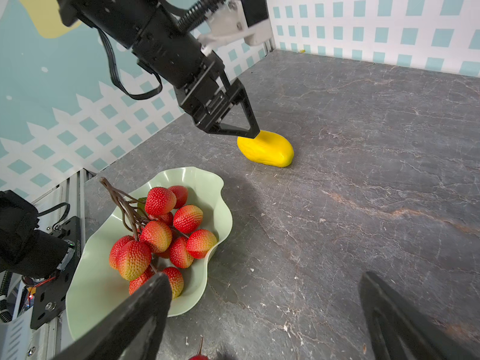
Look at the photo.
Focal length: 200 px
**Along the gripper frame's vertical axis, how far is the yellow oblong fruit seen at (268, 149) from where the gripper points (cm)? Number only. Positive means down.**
3.3

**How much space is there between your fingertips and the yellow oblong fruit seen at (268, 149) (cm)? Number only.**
25.5

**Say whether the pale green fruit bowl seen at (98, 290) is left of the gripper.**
yes

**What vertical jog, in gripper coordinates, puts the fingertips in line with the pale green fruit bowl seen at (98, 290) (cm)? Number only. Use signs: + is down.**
16.3

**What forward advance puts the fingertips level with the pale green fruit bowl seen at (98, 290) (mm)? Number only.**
111

